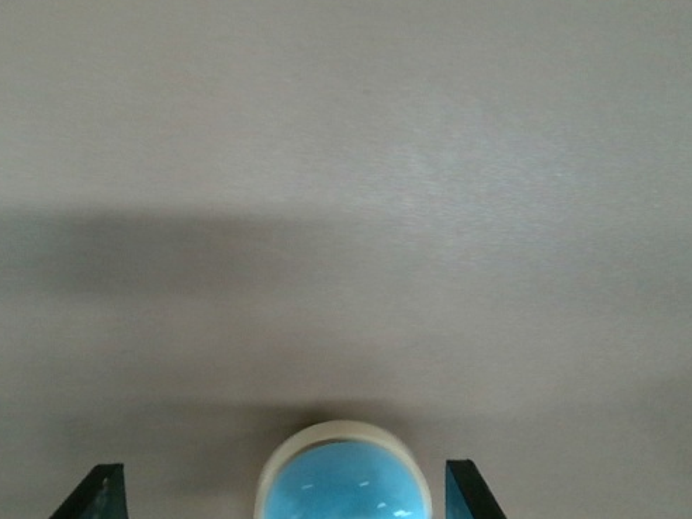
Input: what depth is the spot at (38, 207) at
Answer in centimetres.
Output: About 19 cm
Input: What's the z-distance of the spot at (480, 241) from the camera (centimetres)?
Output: About 21 cm
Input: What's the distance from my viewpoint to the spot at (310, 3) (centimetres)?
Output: About 19 cm
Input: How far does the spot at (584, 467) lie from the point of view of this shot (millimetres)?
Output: About 214 mm
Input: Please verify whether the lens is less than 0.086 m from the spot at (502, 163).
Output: No
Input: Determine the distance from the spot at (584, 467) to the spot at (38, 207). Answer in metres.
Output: About 0.23 m
